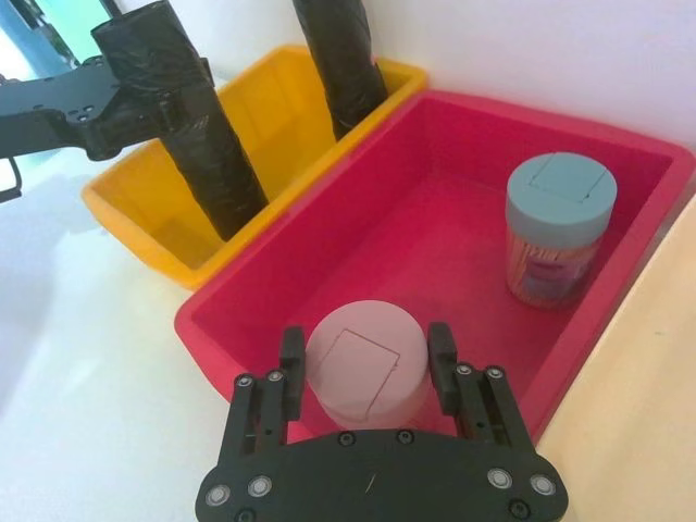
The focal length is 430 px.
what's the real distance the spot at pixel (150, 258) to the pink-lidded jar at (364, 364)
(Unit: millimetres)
176 millimeters
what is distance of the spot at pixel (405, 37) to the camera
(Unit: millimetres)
325 millimeters
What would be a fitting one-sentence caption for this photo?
A black robotic gripper works over a bright pinkish-red bin beside a yellow one on a white surface.
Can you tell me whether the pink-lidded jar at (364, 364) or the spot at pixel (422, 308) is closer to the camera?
the pink-lidded jar at (364, 364)
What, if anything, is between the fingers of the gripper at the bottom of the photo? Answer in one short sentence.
A container with a round, pale pink lid is between the gripper's fingers.
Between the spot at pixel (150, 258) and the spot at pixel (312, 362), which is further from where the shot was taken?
the spot at pixel (150, 258)
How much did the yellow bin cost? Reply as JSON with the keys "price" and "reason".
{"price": null, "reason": "The photo can't show what the yellow bin cost."}
